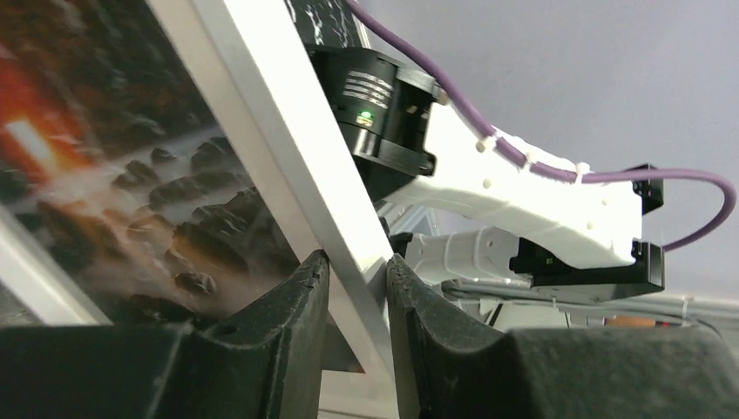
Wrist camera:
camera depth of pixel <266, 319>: 80 mm
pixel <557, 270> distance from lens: 324 mm
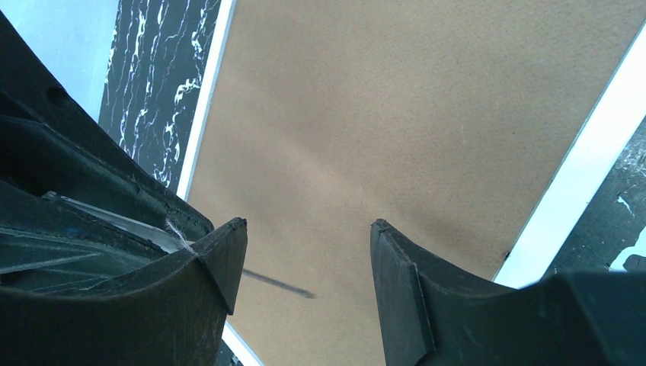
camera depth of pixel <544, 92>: 171 mm
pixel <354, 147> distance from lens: 244 mm
